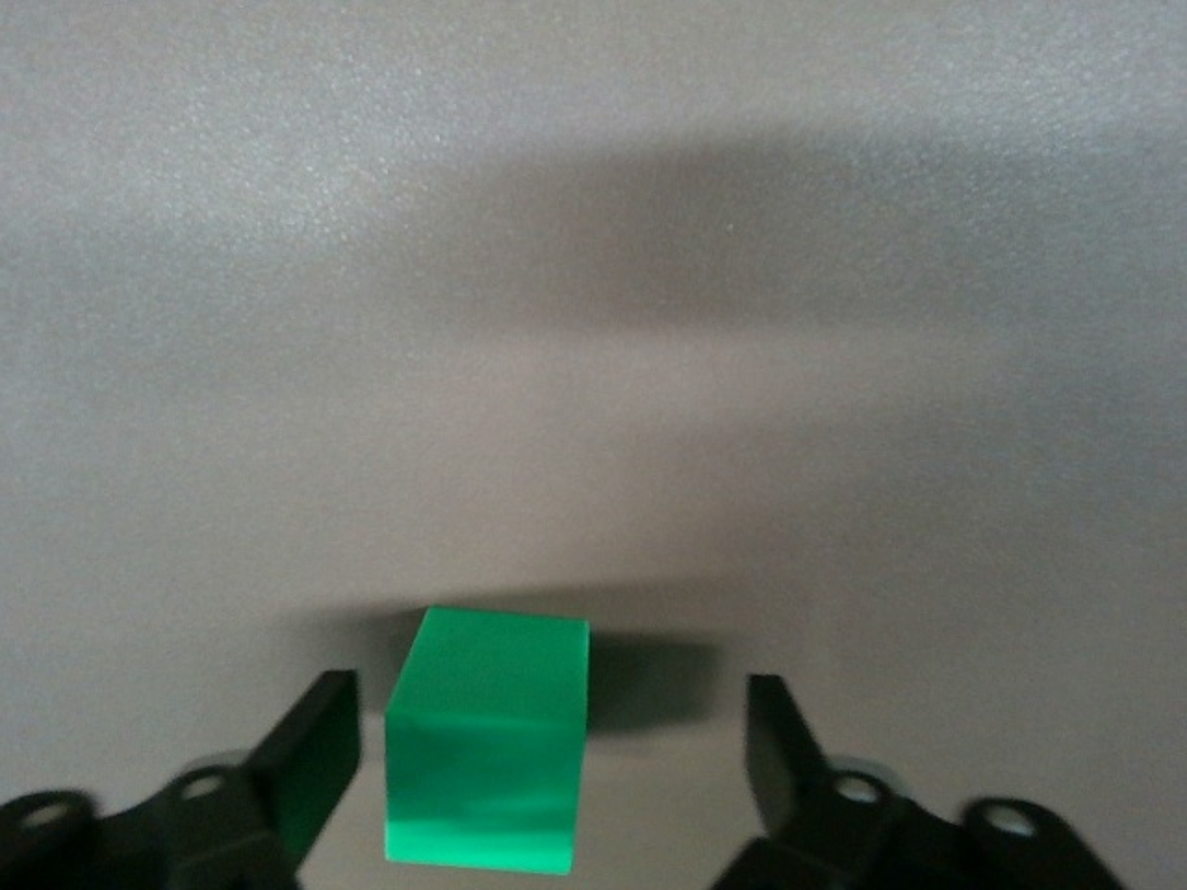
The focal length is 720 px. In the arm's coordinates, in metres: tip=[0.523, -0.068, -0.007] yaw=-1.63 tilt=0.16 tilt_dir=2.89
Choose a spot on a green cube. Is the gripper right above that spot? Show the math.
Green cube: at (488, 699)
Spot straight below the gripper: (554, 724)
Gap right in the picture ≈ -0.009 m
Gap up in the picture ≈ 0.027 m
Picture right, in the arm's axes = (cos(yaw), sin(yaw)) = (cos(-1.63), sin(-1.63)) = (-0.059, -0.998)
Picture up, in the arm's axes = (-sin(yaw), cos(yaw)) = (0.998, -0.059)
Move = gap right * picture right + gap up * picture up = -0.009 * (-0.059, -0.998) + 0.027 * (0.998, -0.059) = (0.027, 0.007) m
Goal = tip + move = (0.523, -0.068) + (0.027, 0.007) = (0.550, -0.061) m
Distance to move = sqrt(0.027^2 + 0.007^2) = 0.028 m
Lined up (within 0.02 m)? 0.028 >= 0.02, so no
